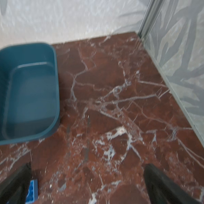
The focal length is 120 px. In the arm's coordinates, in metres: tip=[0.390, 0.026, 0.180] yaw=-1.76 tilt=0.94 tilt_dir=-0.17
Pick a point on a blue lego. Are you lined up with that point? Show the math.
Blue lego: at (33, 191)
Going straight down, the gripper lands at: (86, 166)
Error right in the picture ≈ -0.102 m
Error up in the picture ≈ -0.039 m
Picture right, in the arm's axes = (cos(yaw), sin(yaw)) = (cos(-1.76), sin(-1.76)) = (-0.188, -0.982)
Picture up, in the arm's axes = (-sin(yaw), cos(yaw)) = (0.982, -0.188)
Move = error right × picture right + error up × picture up = -0.102 × (-0.188, -0.982) + (-0.039) × (0.982, -0.188) = (-0.019, 0.107) m
Goal = tip + move = (0.390, 0.026) + (-0.019, 0.107) = (0.371, 0.133) m
Length of the move = √((-0.019)² + 0.107²) = 0.109 m
Lined up (within 0.02 m)? 0.109 ≥ 0.02, so no
